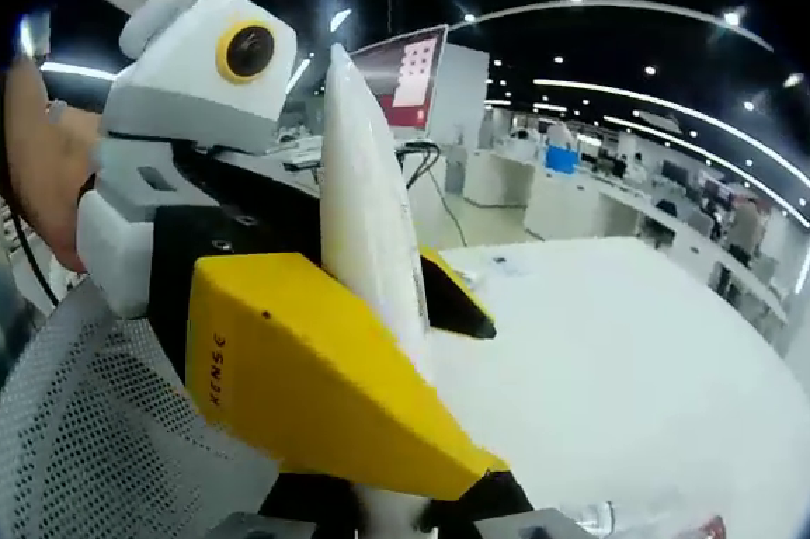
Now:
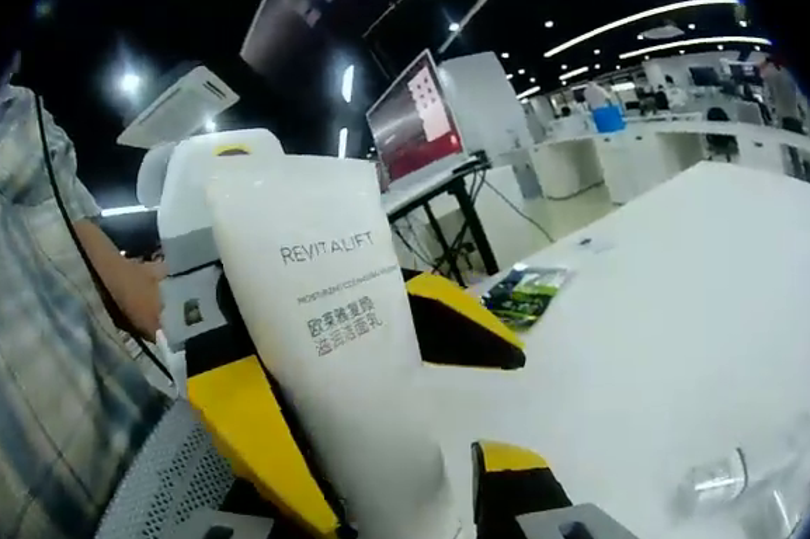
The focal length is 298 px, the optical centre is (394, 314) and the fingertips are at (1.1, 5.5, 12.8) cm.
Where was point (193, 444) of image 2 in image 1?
[60, 380]
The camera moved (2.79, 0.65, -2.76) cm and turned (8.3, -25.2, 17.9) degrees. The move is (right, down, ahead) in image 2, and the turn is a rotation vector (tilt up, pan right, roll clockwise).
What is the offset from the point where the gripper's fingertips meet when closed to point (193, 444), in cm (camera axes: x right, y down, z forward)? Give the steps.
Same point in image 1: (60, 380)
Lens distortion: too large to triangulate
Estimated depth ≈ 13.5 cm
Right of the camera ≈ -12.0 cm
Down from the camera ≈ 7.7 cm
Offset = (right, down, depth) − fingertips = (-12.0, 7.7, 13.5) − (1.1, 5.5, 12.8) = (-13.1, 2.2, 0.7) cm
If I closed now, would that point be between the fingertips? no
